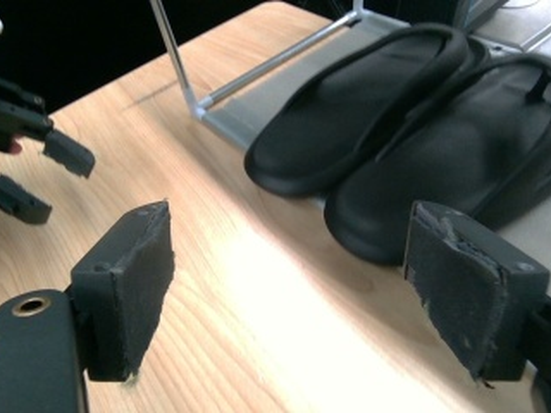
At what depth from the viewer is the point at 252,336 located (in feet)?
0.828

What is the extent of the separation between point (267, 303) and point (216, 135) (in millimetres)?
195

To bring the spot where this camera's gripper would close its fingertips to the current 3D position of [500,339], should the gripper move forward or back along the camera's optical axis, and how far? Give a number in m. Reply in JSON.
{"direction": "back", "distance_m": 0.041}

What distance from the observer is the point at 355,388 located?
225 mm

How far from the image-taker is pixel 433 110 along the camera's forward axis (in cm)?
29.8

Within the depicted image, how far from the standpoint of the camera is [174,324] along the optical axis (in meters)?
0.264

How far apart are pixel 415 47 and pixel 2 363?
1.376 feet

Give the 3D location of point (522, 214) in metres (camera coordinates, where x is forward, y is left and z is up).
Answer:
(0.277, -0.178, -0.006)

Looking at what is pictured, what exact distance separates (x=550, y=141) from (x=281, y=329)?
21.2cm

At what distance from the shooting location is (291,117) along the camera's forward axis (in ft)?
1.077

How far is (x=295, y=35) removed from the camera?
1.597ft

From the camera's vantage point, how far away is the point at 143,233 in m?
0.081

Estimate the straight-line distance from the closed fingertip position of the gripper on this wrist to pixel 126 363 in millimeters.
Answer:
58

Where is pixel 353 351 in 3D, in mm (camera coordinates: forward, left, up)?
(238, -49, -92)

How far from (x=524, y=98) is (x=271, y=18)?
343 mm

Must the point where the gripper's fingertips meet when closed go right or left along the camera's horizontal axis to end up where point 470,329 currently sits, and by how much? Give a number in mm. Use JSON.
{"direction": "right", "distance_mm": 36}

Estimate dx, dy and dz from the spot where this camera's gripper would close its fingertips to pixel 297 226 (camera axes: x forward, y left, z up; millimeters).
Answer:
(190, -13, -10)

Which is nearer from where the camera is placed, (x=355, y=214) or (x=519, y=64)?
(x=355, y=214)

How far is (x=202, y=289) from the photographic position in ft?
0.912

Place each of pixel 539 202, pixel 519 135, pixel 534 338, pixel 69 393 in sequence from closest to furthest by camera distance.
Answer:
pixel 69 393 < pixel 534 338 < pixel 539 202 < pixel 519 135

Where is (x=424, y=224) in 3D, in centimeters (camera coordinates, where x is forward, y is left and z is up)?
(9.3, -3.6, -0.4)

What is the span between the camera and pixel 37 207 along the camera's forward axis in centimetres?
23.8

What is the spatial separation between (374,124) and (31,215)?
25.4 cm

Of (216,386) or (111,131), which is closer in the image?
(216,386)

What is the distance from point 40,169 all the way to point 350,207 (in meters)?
0.335

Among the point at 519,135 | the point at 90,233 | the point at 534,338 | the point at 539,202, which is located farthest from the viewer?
the point at 90,233

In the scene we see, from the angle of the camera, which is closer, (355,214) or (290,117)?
(355,214)
